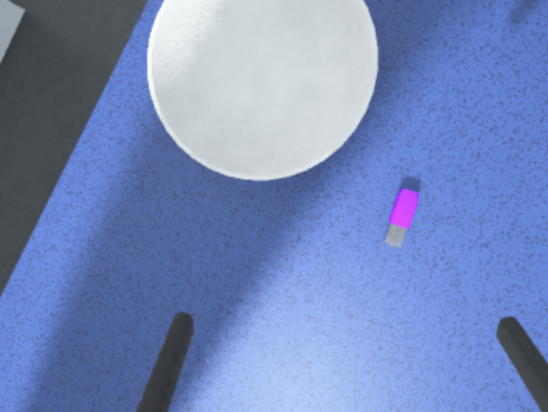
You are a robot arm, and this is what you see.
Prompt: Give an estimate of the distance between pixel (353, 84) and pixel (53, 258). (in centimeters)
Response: approx 27.4cm

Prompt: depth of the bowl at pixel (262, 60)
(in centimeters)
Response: Somewhere near 32.6cm.

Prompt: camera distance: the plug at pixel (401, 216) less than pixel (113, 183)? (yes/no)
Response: Yes

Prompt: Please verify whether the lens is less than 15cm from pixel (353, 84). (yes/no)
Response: No

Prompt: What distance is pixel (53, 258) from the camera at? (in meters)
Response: Pixel (53, 258) sits about 0.375m away.

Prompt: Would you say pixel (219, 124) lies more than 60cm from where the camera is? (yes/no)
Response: No

